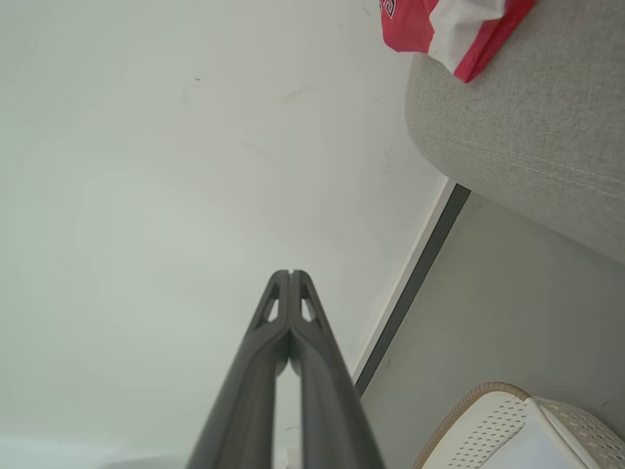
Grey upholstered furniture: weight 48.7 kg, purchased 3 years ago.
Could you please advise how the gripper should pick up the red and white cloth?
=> Pinch a loose fold and lift gently
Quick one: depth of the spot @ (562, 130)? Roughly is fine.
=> Around 19 centimetres
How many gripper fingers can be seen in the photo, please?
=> There are two gripper fingers.
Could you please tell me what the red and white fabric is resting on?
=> The grey upholstered furniture
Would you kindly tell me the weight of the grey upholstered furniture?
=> The grey upholstered furniture weighs 48.7 kg.
